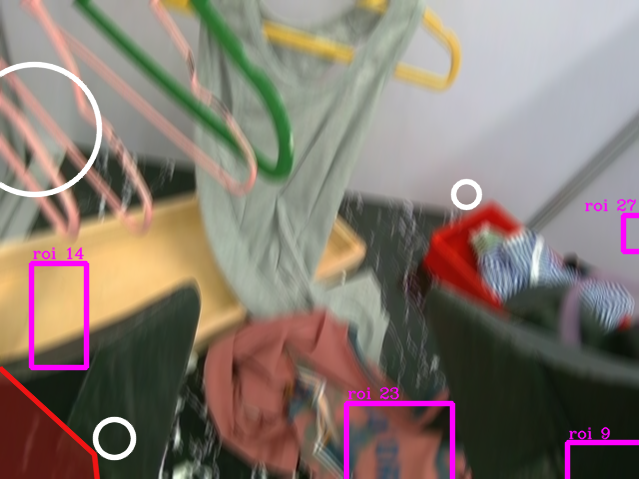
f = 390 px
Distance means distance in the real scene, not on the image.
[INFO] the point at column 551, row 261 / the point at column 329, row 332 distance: 54.4cm
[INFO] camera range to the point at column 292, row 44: 46.0cm
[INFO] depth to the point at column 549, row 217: 103.9cm
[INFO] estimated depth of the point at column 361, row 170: 85.8cm
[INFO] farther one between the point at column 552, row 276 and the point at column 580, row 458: The point at column 552, row 276
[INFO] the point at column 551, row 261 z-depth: 79.3cm
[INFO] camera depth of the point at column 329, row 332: 51.8cm
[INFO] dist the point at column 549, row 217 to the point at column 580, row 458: 113.2cm
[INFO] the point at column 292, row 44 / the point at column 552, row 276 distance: 64.5cm
